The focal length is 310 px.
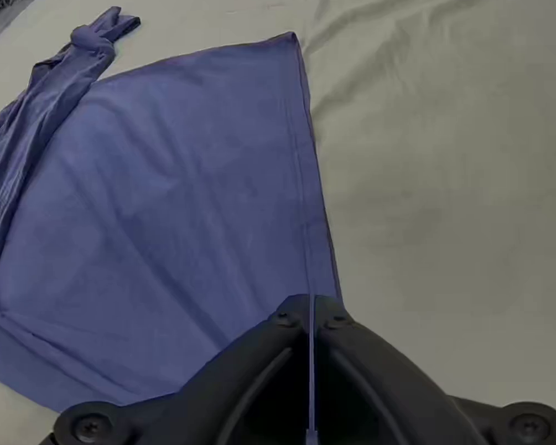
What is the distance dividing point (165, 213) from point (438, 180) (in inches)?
8.27

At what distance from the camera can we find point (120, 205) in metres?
0.252

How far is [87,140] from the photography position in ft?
0.991

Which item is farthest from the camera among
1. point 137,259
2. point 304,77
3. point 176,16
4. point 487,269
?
point 176,16

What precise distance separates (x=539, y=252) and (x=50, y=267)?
0.394 metres

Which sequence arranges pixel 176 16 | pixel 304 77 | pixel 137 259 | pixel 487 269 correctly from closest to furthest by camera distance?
pixel 487 269 → pixel 137 259 → pixel 304 77 → pixel 176 16

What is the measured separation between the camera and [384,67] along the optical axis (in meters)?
0.269

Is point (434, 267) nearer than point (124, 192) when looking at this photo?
Yes

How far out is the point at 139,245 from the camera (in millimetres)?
233

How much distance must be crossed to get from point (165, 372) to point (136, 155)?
19.0 cm

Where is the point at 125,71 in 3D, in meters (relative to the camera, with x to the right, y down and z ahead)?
(-0.205, -0.188, 0.351)

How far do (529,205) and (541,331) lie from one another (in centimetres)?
9.4

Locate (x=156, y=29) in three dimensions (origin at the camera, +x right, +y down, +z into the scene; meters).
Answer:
(-0.192, -0.280, 0.393)

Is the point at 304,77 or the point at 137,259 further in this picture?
the point at 304,77

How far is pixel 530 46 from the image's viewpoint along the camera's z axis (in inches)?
9.82

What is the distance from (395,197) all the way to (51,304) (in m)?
0.294

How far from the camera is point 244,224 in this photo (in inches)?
8.88

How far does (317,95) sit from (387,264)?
16.3cm

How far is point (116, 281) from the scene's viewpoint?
0.736 ft

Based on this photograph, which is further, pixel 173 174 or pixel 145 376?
pixel 173 174

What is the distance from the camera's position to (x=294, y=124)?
0.254m

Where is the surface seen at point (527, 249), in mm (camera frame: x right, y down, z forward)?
(171, 26, 173)

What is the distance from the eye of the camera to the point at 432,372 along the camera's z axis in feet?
0.532
